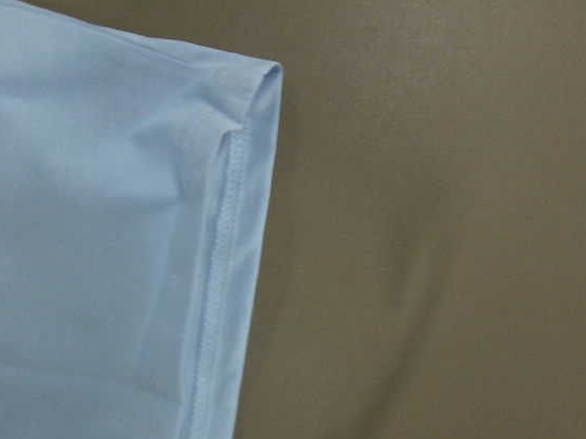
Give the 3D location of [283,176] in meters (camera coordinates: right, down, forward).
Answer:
(-0.004, -0.018, 0.204)

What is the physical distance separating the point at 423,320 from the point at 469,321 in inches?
0.82

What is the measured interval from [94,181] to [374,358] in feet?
0.45

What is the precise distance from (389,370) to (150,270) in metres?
0.11

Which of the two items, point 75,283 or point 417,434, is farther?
point 417,434

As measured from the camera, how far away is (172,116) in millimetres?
196

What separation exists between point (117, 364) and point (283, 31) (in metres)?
0.15

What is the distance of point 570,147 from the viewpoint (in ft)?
0.72

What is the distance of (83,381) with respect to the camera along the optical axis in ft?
0.64

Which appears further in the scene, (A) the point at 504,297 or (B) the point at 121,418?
(A) the point at 504,297

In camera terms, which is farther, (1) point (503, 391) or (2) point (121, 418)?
(1) point (503, 391)

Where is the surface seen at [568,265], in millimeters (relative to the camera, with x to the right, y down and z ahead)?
(123, 21, 221)

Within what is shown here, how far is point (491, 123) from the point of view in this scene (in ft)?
0.70

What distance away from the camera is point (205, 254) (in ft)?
0.65

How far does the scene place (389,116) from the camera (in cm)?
20.8

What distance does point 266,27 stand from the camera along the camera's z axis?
7.84 inches

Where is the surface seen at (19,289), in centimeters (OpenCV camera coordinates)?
(-10.5, 2.7, 18.8)

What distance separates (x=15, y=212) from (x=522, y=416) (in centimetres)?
22.9

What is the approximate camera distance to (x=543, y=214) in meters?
0.22

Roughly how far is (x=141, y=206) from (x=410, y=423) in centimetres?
14.6

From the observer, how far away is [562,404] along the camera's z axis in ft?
0.73
